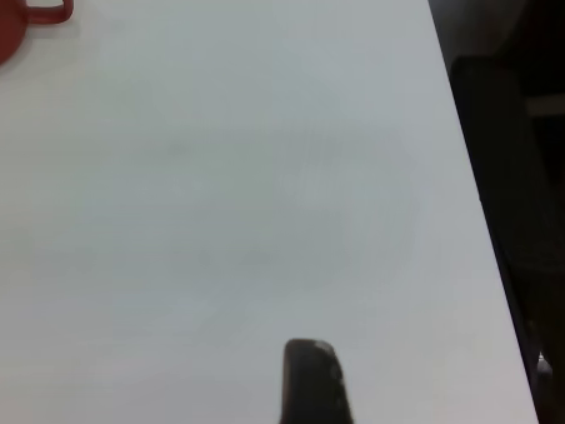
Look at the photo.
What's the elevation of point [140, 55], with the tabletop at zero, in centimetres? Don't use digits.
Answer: zero centimetres
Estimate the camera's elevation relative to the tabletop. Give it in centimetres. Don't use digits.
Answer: forty-six centimetres
